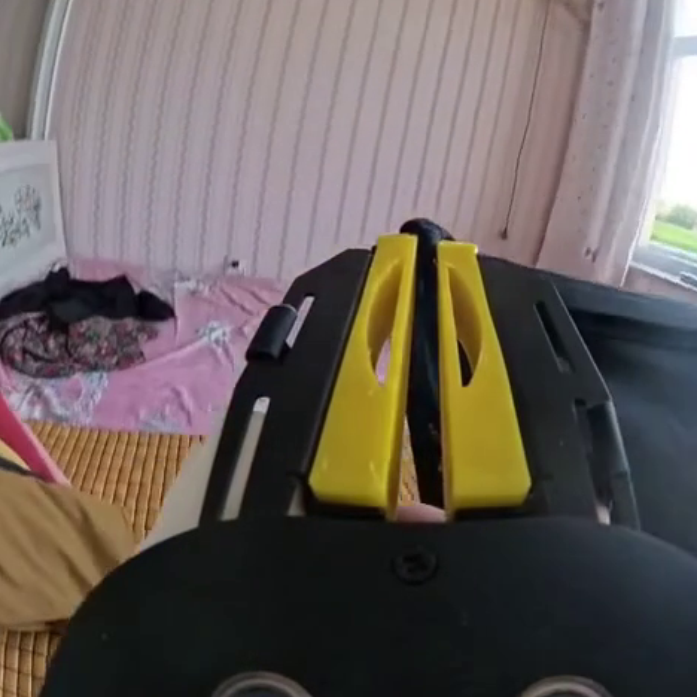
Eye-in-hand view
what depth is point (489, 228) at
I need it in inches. 84.6
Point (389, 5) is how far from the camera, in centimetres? 148.5
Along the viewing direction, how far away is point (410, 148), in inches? 72.7
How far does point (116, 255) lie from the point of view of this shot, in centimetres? 180.1
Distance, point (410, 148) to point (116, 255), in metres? 1.499
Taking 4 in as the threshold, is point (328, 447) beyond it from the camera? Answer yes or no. no
